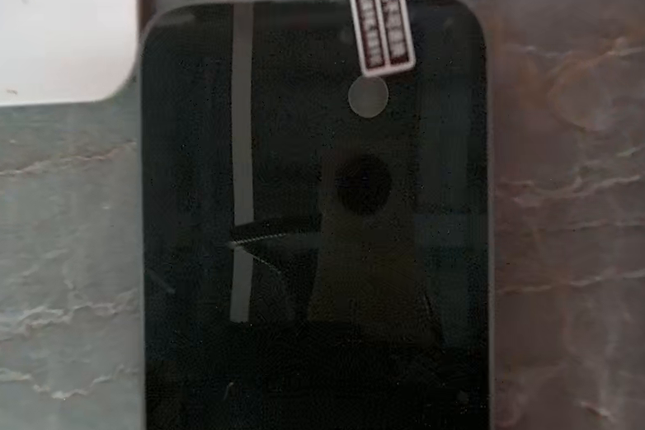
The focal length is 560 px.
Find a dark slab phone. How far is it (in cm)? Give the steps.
Pixel: (317, 176)
Endpoints: (145, 349), (489, 346)
Apparent size = √((489 − 145)² + (349 − 346)²) = 344 px
Actual size ≈ 6.9 cm
Distance = focal length × actual size / apparent size = 560 × 6.9 / 344 = 11.2 cm
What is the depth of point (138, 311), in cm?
12.4
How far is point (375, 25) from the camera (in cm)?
11.0
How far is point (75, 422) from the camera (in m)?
0.125
